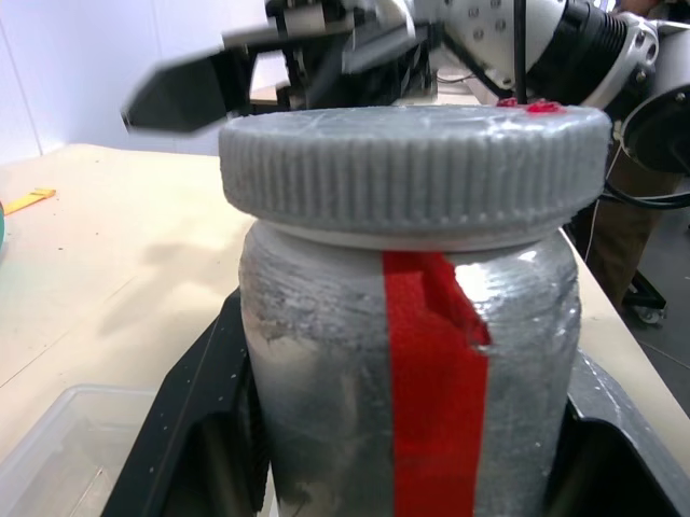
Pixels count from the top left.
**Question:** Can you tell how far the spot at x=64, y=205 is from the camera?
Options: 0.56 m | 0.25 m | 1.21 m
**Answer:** 0.56 m

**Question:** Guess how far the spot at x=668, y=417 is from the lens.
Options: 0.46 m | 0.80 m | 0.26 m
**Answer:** 0.26 m

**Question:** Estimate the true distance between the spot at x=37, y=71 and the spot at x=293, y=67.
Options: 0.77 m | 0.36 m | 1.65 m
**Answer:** 0.77 m

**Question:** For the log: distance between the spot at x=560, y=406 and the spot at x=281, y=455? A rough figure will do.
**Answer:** 0.04 m

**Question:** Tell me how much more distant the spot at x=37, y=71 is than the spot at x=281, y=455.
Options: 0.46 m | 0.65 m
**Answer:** 0.65 m

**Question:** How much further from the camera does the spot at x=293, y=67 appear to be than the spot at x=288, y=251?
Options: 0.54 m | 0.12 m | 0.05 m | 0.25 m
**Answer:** 0.12 m

